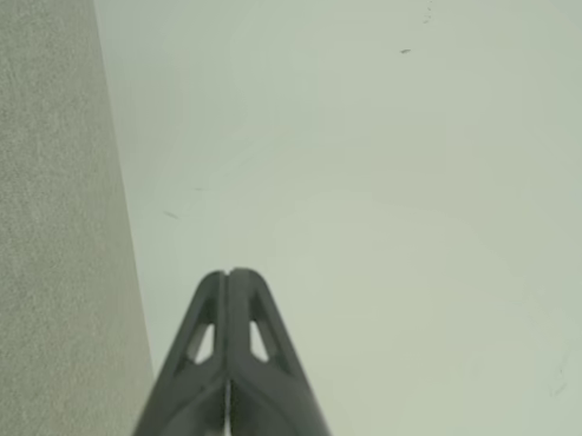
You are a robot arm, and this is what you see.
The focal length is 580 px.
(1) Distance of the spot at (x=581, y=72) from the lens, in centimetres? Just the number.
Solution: 45
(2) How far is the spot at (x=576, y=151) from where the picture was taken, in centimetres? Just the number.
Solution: 45
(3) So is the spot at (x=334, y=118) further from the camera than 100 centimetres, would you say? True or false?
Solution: false
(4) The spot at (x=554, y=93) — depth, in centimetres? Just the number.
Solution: 44
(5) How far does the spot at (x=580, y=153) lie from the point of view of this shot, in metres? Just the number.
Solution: 0.45
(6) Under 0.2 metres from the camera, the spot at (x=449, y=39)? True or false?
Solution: false
